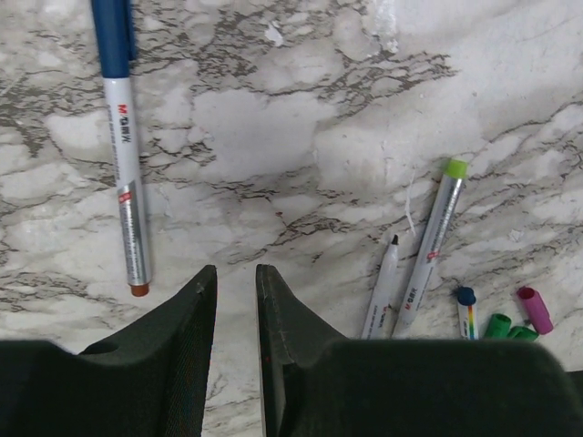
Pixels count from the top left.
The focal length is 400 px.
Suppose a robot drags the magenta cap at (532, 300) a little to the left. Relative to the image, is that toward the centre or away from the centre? toward the centre
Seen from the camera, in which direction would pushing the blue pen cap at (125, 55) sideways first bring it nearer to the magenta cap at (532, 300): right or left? right
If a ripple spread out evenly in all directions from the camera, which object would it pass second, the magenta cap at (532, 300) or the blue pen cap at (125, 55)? the magenta cap
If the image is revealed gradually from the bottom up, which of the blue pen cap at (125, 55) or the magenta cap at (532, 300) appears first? the magenta cap
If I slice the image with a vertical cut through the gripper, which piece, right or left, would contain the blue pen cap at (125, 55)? left
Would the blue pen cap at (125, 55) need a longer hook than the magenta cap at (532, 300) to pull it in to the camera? no
